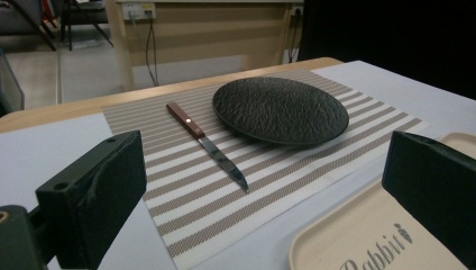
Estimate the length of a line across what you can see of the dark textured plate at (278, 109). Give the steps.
Actual size ≈ 20.3 cm
Edge pixels: (213, 97), (347, 124)
Size in the image = sqrt((347 - 213)^2 + (124 - 97)^2) = 137 px
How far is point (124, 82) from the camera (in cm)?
177.2
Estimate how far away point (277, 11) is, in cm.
184.1
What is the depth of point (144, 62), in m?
1.507
